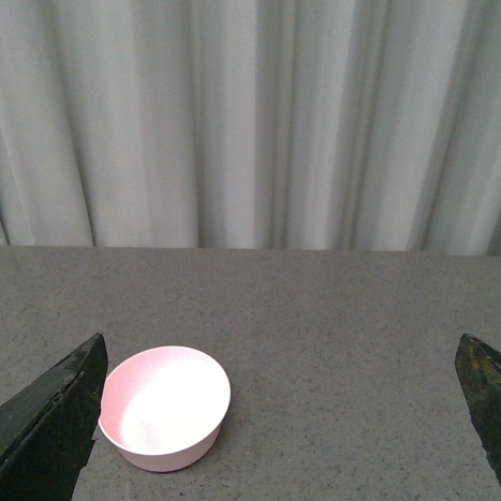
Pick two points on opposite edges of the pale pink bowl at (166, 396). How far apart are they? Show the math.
Actual size ≈ 12.3 cm
Opposite edges: (142, 468), (182, 347)
Size in the image = √((182 - 142)² + (468 - 347)²) = 127 px
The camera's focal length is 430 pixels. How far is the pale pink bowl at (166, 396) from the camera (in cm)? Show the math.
Distance from the camera = focal length × actual size / size in the image = 430 × 12.3 / 127 = 41.6 cm
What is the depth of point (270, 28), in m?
0.556
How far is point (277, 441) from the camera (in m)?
0.401
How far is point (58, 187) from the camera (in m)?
0.637
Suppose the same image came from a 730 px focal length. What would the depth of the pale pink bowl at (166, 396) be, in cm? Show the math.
Distance from the camera = focal length × actual size / size in the image = 730 × 12.3 / 127 = 70.7 cm
